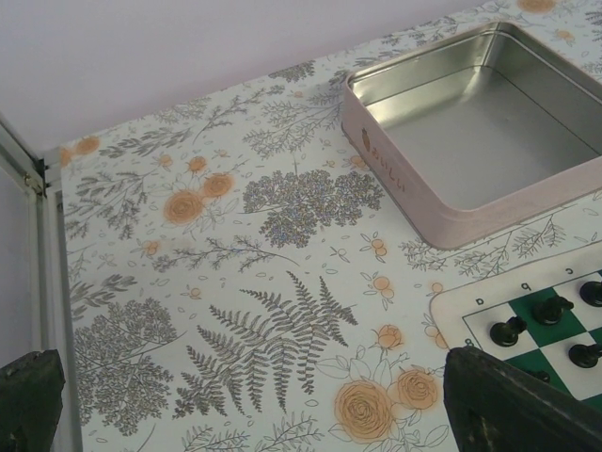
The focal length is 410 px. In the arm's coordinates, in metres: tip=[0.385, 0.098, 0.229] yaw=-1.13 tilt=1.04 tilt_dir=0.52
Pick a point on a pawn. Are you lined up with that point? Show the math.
Pawn: at (583, 353)
Where the gripper would land if it went straight down: below the image
Offset right in the image ~ 0.198 m
Offset up in the image ~ 0.057 m
Image right, in the arm's axes = (cos(yaw), sin(yaw)) = (cos(-1.13), sin(-1.13)) = (0.427, -0.904)
Image up, in the arm's axes = (-sin(yaw), cos(yaw)) = (0.904, 0.427)
Move = offset right * image right + offset up * image up = 0.198 * (0.427, -0.904) + 0.057 * (0.904, 0.427) = (0.136, -0.155) m
New position = tip + move = (0.385, 0.098) + (0.136, -0.155) = (0.521, -0.057) m
Distance to move = sqrt(0.136**2 + (-0.155)**2) = 0.206 m
Lined up (within 0.02 m)? 0.206 >= 0.02, so no
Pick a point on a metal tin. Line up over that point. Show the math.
Metal tin: at (489, 134)
Where the gripper would land if it went straight down: below the image
Offset right in the image ~ 0.207 m
Offset up in the image ~ 0.272 m
Image right, in the arm's axes = (cos(yaw), sin(yaw)) = (cos(-1.13), sin(-1.13)) = (0.427, -0.904)
Image up, in the arm's axes = (-sin(yaw), cos(yaw)) = (0.904, 0.427)
Move = offset right * image right + offset up * image up = 0.207 * (0.427, -0.904) + 0.272 * (0.904, 0.427) = (0.334, -0.071) m
New position = tip + move = (0.385, 0.098) + (0.334, -0.071) = (0.719, 0.027) m
Distance to move = sqrt(0.334**2 + (-0.071)**2) = 0.341 m
Lined up already (within 0.02 m)? 0.341 >= 0.02, so no
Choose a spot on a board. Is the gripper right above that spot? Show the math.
Board: at (478, 305)
Where the gripper would land if it went straight down: below the image
Offset right in the image ~ 0.144 m
Offset up in the image ~ 0.098 m
Image right, in the arm's axes = (cos(yaw), sin(yaw)) = (cos(-1.13), sin(-1.13)) = (0.427, -0.904)
Image up, in the arm's axes = (-sin(yaw), cos(yaw)) = (0.904, 0.427)
Move = offset right * image right + offset up * image up = 0.144 * (0.427, -0.904) + 0.098 * (0.904, 0.427) = (0.150, -0.088) m
New position = tip + move = (0.385, 0.098) + (0.150, -0.088) = (0.535, 0.010) m
Distance to move = sqrt(0.150**2 + (-0.088)**2) = 0.174 m
Lined up (within 0.02 m)? 0.174 >= 0.02, so no
